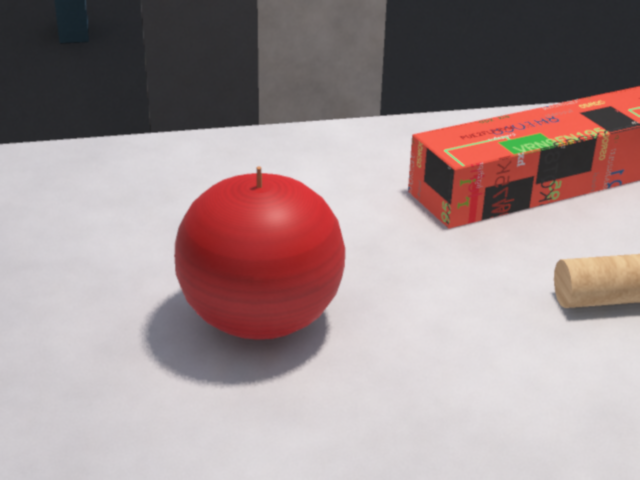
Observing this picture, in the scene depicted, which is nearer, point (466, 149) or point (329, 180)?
point (466, 149)

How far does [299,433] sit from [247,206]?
0.340ft

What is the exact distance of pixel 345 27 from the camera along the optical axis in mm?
2184

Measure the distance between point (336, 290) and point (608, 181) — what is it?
228 millimetres

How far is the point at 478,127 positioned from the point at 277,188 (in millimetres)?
184

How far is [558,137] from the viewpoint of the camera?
2.001 feet

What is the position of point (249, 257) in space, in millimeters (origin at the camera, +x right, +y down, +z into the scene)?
(-31, 8, 461)

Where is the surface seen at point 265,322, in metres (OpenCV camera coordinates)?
(-0.025, 0.038, 0.474)

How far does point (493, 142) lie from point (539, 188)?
0.132 ft

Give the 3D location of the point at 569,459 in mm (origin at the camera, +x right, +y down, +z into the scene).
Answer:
(106, 94, 442)

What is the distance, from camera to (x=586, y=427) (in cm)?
45.9

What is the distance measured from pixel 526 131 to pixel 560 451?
0.23 metres

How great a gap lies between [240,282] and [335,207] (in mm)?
163

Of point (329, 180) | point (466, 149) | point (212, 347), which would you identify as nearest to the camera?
point (212, 347)

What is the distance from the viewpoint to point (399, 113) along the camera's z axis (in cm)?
260.4

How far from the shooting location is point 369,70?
2.25 meters

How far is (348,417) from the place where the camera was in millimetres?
462

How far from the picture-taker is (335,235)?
0.48 meters

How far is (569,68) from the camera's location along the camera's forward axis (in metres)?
2.87

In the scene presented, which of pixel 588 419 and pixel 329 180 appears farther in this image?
pixel 329 180

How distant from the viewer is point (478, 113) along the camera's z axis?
728 millimetres

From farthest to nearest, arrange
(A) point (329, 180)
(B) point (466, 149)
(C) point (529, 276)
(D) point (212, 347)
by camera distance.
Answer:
1. (A) point (329, 180)
2. (B) point (466, 149)
3. (C) point (529, 276)
4. (D) point (212, 347)

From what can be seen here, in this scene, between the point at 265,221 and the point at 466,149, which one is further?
the point at 466,149
